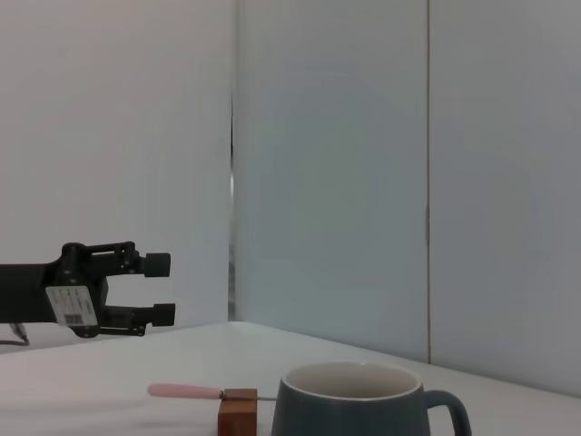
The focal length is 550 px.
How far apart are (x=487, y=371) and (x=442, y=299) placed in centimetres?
10.0

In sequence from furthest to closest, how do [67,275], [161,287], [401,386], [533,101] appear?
[161,287] > [533,101] > [67,275] > [401,386]

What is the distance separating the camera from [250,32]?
99.3 centimetres

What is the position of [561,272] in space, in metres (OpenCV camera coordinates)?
(0.286, 0.058, 0.599)

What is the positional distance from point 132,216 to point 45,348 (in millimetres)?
229

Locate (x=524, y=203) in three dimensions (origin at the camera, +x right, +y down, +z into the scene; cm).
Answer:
(25.9, -1.7, 63.0)

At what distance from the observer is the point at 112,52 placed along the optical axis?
0.853 m

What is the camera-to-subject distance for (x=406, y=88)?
0.748m

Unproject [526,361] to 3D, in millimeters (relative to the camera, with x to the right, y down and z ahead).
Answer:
(260, 161, 626)

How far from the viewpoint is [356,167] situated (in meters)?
0.809

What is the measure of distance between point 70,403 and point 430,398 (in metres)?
0.378

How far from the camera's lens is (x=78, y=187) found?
0.818 metres

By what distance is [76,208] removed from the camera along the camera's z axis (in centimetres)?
81.6

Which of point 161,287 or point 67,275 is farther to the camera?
point 161,287

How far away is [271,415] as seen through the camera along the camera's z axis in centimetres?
51.2

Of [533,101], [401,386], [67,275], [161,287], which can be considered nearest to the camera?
[401,386]

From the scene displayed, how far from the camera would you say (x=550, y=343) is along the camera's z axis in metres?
0.607

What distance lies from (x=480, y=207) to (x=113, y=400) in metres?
0.464

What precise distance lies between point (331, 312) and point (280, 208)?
19.9 centimetres

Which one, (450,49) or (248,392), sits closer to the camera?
(248,392)

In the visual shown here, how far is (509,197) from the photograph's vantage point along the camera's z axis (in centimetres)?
64.2

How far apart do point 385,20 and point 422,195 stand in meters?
0.256

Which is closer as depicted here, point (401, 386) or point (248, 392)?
point (401, 386)
